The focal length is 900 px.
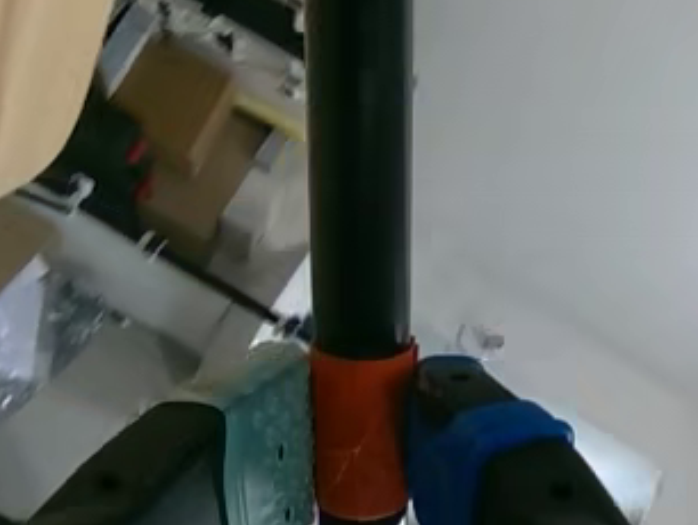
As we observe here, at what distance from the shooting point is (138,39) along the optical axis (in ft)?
7.171

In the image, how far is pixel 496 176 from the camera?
207.1cm

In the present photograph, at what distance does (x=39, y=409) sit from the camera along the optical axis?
230.6cm

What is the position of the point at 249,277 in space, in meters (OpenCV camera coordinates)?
(-0.259, 0.043, 2.433)

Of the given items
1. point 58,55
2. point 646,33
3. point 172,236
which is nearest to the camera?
point 58,55

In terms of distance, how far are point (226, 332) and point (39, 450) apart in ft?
1.986

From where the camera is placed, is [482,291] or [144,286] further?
[482,291]

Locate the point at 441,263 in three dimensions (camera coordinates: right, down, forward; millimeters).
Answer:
(264, 5, 2541)

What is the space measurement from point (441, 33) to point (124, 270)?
0.903 m

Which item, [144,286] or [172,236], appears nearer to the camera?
[144,286]

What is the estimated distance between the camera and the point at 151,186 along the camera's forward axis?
2279 mm

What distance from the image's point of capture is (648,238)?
194.0 centimetres

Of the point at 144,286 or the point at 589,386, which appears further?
the point at 589,386

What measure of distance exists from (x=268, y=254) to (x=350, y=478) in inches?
93.02

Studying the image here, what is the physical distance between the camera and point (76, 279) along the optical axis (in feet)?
7.119

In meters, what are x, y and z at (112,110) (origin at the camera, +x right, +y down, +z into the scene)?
(-0.494, -0.316, 1.991)

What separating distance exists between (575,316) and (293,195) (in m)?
0.849

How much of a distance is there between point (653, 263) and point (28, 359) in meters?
1.406

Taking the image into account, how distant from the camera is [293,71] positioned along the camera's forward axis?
1.813m

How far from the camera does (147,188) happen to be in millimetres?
2260

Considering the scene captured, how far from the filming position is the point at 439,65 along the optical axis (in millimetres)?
1851

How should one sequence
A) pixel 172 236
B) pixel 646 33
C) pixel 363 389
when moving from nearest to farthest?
pixel 363 389 → pixel 646 33 → pixel 172 236

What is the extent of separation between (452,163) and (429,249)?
46.6 cm
